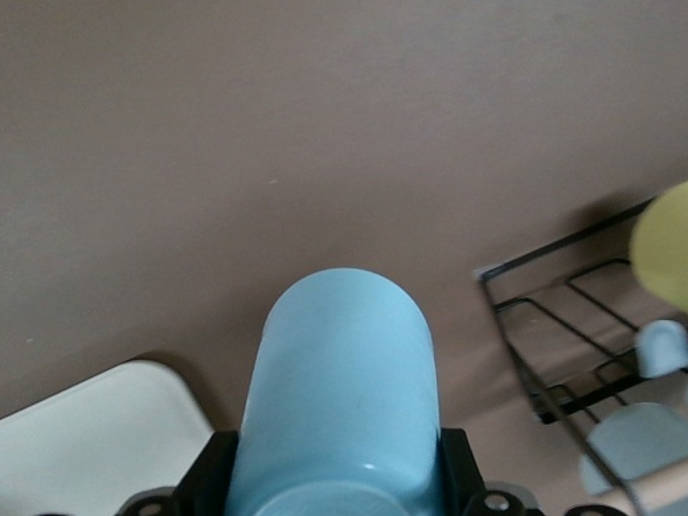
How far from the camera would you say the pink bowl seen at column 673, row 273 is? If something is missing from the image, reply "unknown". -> unknown
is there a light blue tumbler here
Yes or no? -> yes
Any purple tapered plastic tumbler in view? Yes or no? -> no
